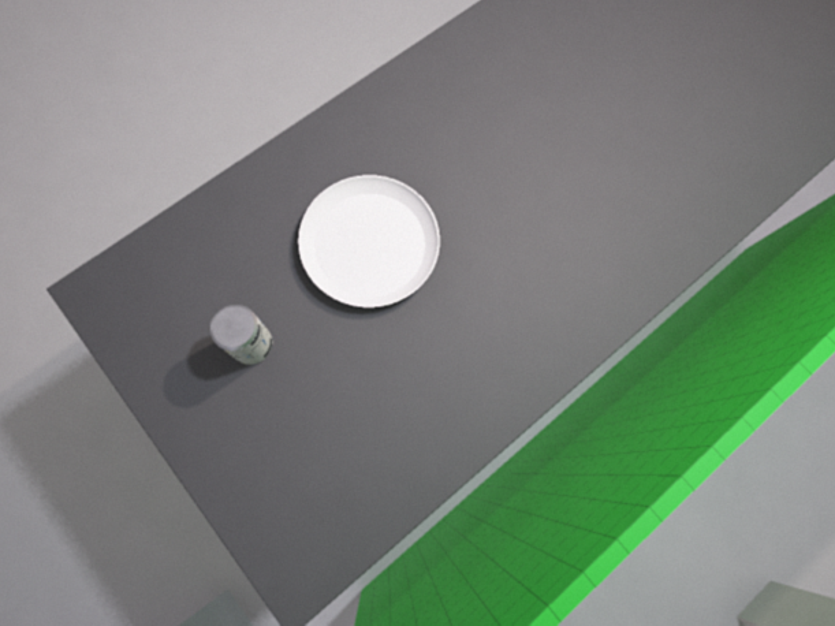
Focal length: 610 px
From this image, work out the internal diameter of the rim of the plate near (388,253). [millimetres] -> About 224 millimetres
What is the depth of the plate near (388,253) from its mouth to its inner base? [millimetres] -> About 23 millimetres
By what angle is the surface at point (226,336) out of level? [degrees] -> About 1 deg
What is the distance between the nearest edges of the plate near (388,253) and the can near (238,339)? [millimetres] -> About 103 millimetres
